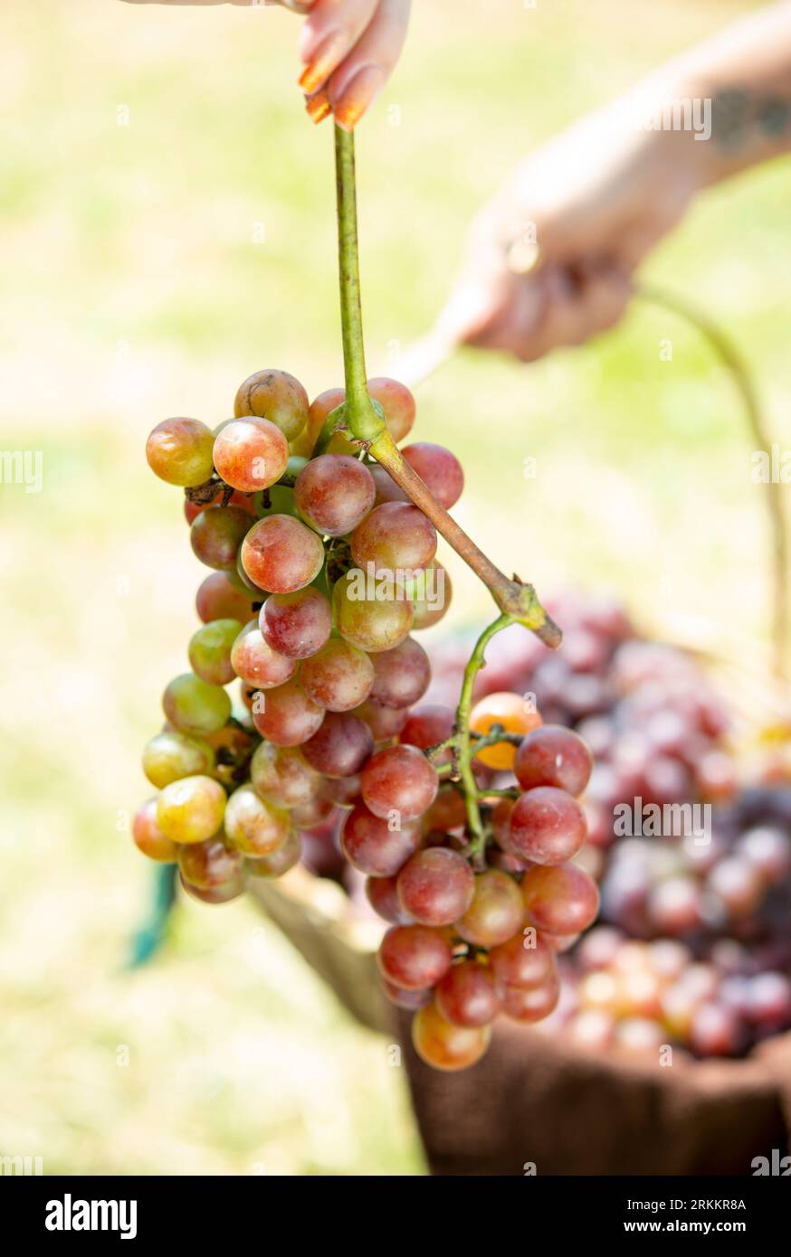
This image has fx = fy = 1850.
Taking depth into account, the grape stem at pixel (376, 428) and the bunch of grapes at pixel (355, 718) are 9 cm apart.
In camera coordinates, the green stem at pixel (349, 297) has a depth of 43 cm.
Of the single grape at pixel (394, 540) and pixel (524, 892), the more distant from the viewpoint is pixel (524, 892).
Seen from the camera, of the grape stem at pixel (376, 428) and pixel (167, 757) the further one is pixel (167, 757).
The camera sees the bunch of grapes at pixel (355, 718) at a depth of 50 cm.
